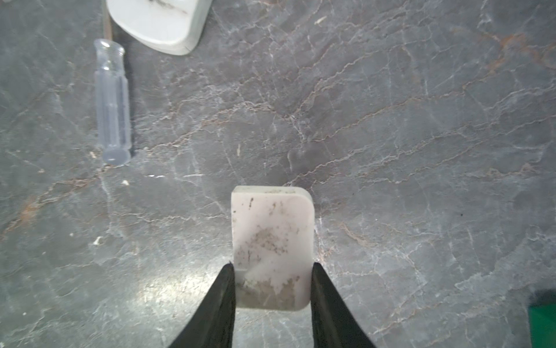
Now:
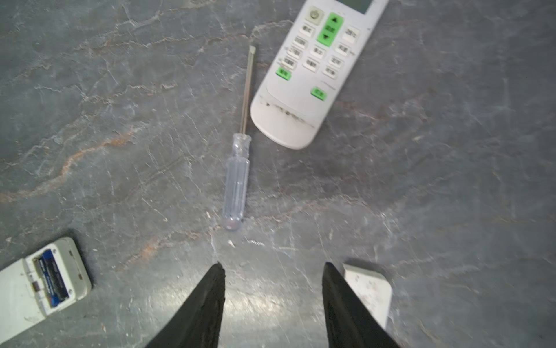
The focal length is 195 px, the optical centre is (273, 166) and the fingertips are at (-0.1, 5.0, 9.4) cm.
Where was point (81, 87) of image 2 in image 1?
out of view
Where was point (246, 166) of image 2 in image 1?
[124, 84]
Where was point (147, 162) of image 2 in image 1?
[3, 104]
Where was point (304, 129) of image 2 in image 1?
[175, 17]
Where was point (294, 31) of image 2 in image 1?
out of view
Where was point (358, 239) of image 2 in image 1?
[269, 150]
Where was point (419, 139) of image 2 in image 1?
[322, 22]
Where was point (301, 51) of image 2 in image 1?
out of view
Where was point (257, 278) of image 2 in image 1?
[164, 217]
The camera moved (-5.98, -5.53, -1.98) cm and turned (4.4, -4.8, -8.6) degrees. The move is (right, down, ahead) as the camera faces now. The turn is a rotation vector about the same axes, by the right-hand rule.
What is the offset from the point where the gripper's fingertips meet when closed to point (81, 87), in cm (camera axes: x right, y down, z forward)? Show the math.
In image 1: out of view, so can't triangulate
Estimated depth ~ 19.0 cm
Right of the camera ~ -18.7 cm
Down from the camera ~ -7.2 cm
From the fingertips = (right, down, depth) - fingertips = (-18.7, -7.2, 19.0) - (-0.1, 5.0, 9.4) = (-18.6, -12.2, 9.6) cm
Is that point where the fingertips would close? no
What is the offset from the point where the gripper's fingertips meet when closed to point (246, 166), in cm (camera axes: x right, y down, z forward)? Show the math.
In image 1: (124, 84)
Lens distortion: small
Without the rotation = (124, 84) rotated by (-4.4, 4.8, 8.6) degrees = (164, 87)
Shift in x = 164 - 246 = -82 px
Pixels from centre = 164 - 273 = -109 px
Depth = (focal length * move right - pixels from centre * move ahead) / shift = (195 * (-5.98) - (-109) * (-1.98)) / (-82) = (-1166.1 - 215.82) / (-82) = -1381.92 / (-82) = 16.9 cm
Right of the camera = (x - centre x) * depth / focal length = (246 - 273) * 16.9 / 195 = -2.3 cm
Down from the camera = (y - centre y) * depth / focal length = (166 - 166) * 16.9 / 195 = 0.0 cm
From the fingertips = (right, down, depth) - fingertips = (-2.3, 0.0, 16.9) - (-0.1, 5.0, 9.4) = (-2.2, -5.0, 7.5) cm
Is that point where the fingertips would close? no
